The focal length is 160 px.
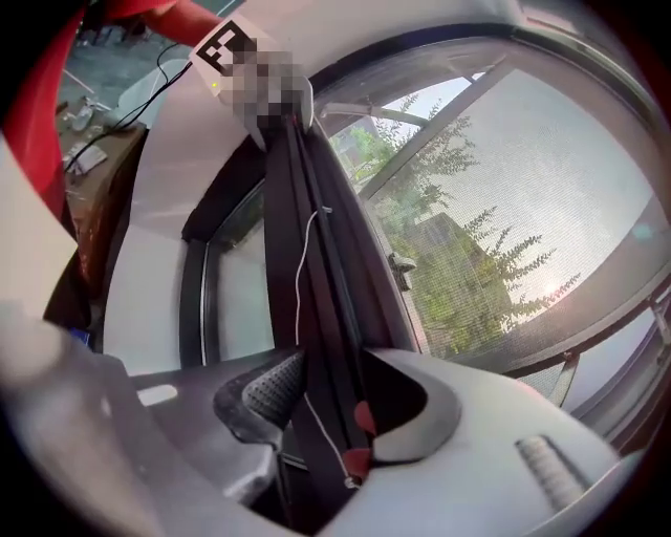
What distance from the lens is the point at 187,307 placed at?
49.6 cm

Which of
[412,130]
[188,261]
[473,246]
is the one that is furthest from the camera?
[188,261]

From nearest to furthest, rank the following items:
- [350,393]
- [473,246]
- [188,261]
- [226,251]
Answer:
[350,393], [473,246], [188,261], [226,251]

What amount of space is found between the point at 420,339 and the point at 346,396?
393 millimetres

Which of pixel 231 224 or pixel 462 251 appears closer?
pixel 462 251

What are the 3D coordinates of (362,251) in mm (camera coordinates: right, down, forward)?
(22, -13, 113)

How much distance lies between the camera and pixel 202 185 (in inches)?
15.65

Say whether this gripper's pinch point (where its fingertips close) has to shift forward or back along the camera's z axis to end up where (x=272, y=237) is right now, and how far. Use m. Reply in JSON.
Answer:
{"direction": "forward", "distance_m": 0.053}

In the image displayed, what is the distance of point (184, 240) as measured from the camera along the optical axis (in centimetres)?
56.9

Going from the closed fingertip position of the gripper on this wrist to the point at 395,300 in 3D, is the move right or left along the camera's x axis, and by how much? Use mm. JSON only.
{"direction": "right", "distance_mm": 48}

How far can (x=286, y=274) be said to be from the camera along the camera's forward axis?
0.140 m

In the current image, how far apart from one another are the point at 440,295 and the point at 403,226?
9.31 inches

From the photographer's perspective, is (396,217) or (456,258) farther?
(396,217)

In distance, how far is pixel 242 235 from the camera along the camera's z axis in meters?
0.633

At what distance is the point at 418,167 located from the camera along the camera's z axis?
420mm

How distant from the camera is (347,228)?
12.0cm

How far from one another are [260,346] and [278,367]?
2.395 feet

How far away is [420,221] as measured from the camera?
0.429 metres

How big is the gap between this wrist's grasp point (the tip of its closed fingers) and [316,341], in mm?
7

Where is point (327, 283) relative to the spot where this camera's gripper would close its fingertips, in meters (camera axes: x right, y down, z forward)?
(0.004, -0.043, 0.006)

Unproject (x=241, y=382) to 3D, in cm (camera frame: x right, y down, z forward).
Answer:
(-3.5, 4.4, 5.0)

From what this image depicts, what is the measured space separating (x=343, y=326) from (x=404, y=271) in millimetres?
388

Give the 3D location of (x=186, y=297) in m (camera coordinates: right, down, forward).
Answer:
(-0.583, 0.113, 0.507)

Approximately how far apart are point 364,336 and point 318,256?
0.216ft

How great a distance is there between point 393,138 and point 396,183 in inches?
5.70

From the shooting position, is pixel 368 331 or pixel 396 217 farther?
pixel 396 217

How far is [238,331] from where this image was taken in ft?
2.030
